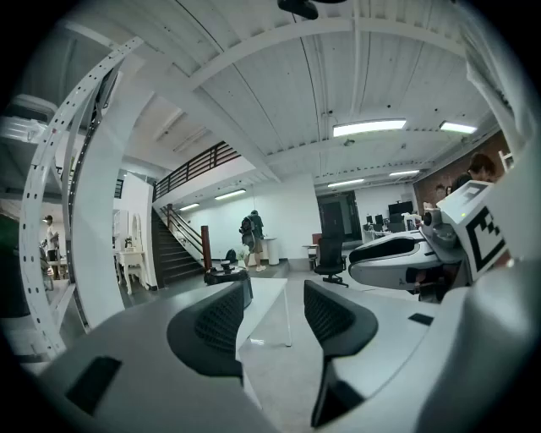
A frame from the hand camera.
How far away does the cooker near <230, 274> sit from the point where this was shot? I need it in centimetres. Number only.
64.8
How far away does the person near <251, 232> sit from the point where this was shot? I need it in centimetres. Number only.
300.8
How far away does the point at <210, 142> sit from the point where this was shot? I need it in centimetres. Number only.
538.0
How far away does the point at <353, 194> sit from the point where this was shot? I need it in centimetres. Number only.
529.1
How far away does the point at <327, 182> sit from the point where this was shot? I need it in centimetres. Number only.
417.3
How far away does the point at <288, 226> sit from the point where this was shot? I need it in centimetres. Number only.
372.4
